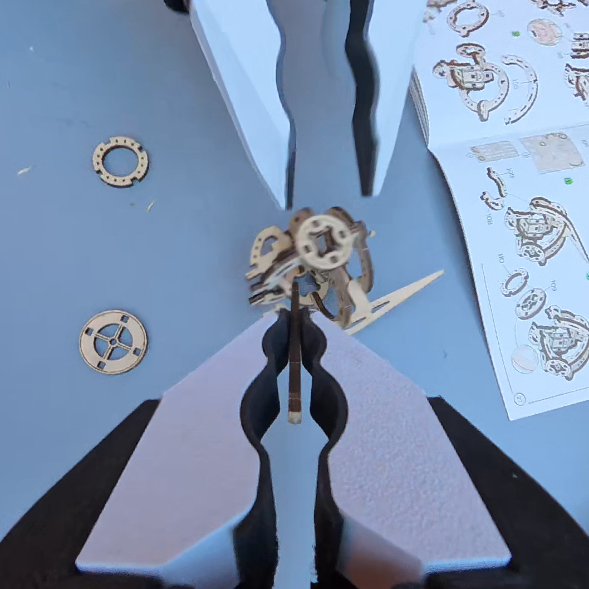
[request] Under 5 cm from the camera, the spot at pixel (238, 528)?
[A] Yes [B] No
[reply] [B] No
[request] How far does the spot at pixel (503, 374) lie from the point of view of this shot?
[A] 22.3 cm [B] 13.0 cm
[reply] [A] 22.3 cm
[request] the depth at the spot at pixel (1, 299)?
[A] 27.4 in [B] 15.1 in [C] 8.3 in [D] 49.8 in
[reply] [C] 8.3 in
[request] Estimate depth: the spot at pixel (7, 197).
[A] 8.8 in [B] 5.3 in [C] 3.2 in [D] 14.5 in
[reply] [A] 8.8 in
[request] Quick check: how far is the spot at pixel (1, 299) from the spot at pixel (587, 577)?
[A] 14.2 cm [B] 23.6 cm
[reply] [B] 23.6 cm
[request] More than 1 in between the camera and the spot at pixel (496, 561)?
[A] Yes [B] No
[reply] [A] Yes
